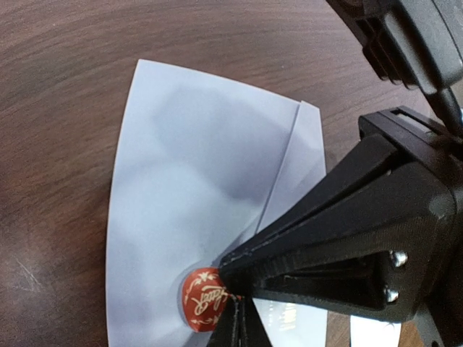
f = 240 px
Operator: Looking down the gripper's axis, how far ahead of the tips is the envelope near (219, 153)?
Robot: Around 4 cm to go.
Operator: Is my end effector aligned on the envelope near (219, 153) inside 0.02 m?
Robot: no
